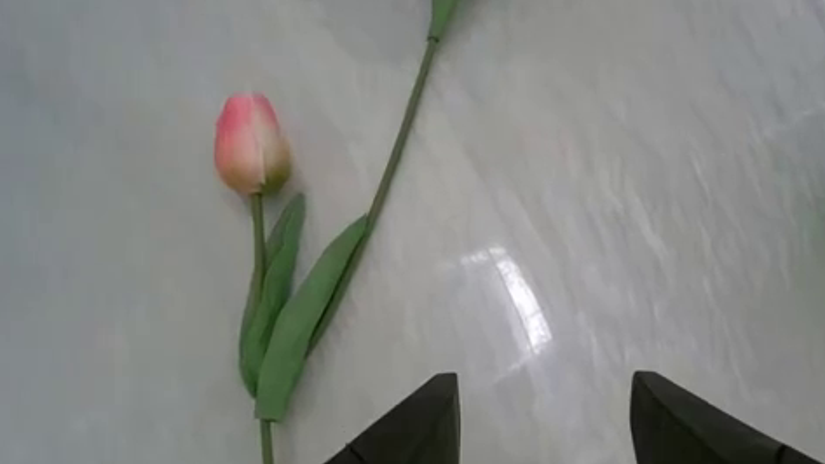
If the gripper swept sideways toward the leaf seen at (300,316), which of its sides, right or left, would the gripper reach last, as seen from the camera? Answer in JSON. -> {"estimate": "left"}
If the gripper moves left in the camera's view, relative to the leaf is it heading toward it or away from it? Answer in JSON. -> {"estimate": "toward it"}
